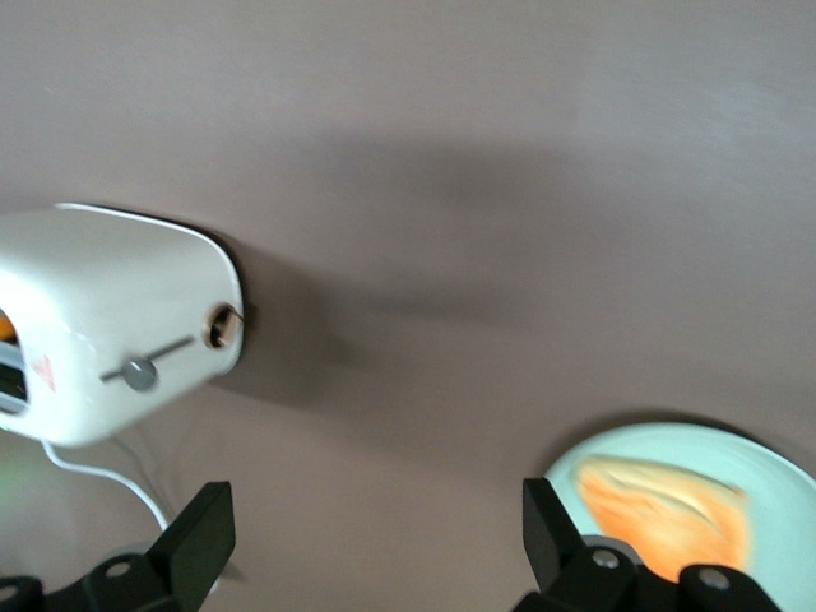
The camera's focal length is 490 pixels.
[request] To point the jaws dead-on at the cream-white toaster at pixel (116, 300), how much should they move horizontally and vertically in the gripper's own frame? Reply in plain English.
[reply] The offset is 7 inches to the left and 1 inch up.
[request] Point to the pale green plate.
[reply] (765, 466)
